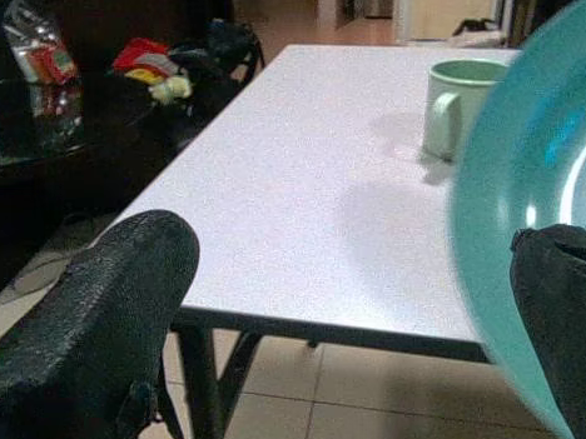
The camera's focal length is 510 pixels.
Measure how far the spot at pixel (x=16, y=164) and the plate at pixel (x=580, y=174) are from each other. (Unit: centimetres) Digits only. 104
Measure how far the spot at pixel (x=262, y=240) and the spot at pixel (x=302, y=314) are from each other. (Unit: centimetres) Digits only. 9
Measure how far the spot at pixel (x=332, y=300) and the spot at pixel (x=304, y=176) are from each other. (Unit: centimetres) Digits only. 17
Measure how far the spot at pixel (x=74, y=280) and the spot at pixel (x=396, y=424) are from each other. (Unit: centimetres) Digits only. 93
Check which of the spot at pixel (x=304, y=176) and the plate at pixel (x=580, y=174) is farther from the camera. spot at pixel (x=304, y=176)
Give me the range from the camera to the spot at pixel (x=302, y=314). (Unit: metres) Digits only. 0.31
